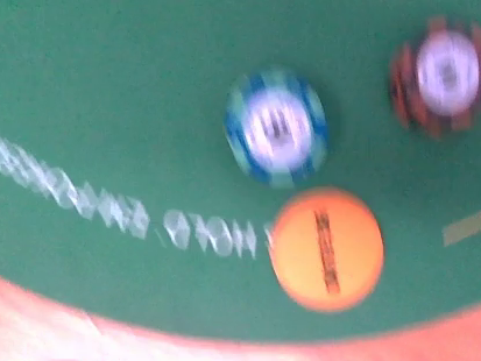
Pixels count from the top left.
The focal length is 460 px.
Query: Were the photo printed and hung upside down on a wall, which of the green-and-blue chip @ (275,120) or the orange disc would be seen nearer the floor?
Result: the green-and-blue chip
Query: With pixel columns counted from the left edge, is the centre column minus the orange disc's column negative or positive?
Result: negative
